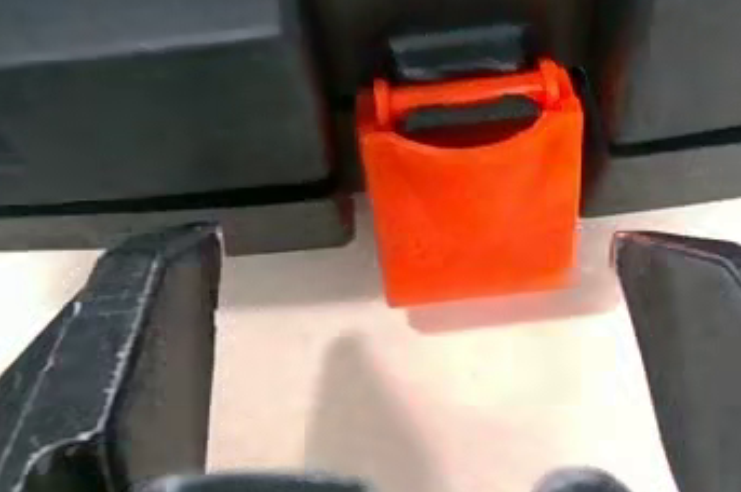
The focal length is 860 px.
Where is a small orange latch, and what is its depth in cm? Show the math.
Pixel: (476, 201)
Edges: (369, 196), (579, 171)
Apparent size = sqrt((579 - 369)^2 + (196 - 171)^2) = 211 px
Physical size ≈ 2.5 cm
Depth = focal length * physical size / apparent size = 860 * 2.5 / 211 = 10.2 cm
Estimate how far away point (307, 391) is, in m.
0.134
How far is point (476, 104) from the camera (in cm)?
9.8
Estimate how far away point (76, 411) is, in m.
0.064
